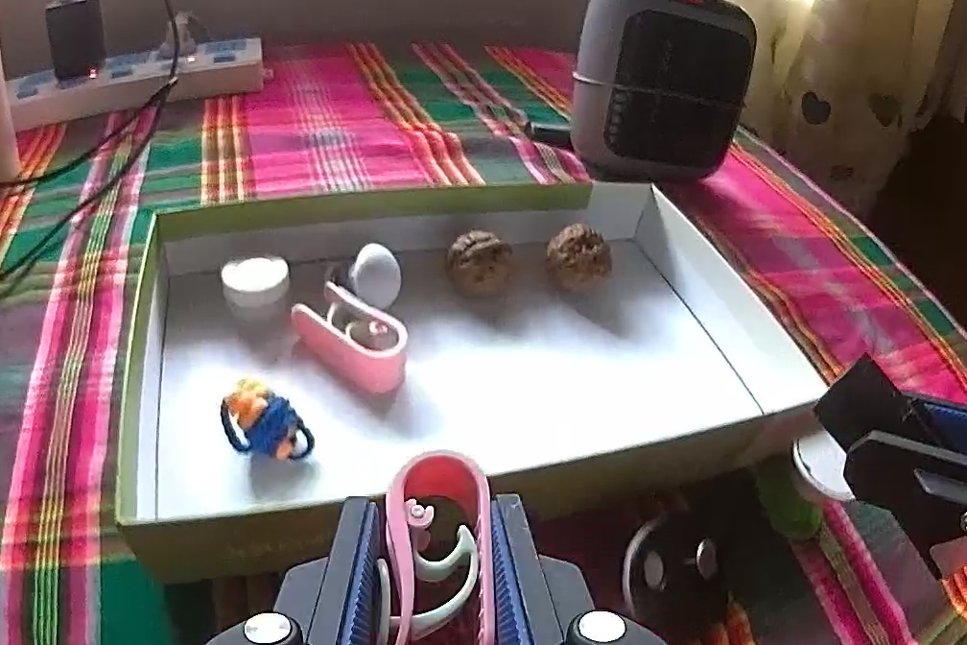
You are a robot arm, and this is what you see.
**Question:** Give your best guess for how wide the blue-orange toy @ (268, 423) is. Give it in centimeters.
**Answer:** ~2.0cm

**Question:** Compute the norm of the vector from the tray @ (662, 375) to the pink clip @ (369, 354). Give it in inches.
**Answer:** ~4.8in

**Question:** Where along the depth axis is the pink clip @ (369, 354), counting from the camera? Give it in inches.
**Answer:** ~7.9in

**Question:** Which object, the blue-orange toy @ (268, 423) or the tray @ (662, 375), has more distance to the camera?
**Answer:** the tray

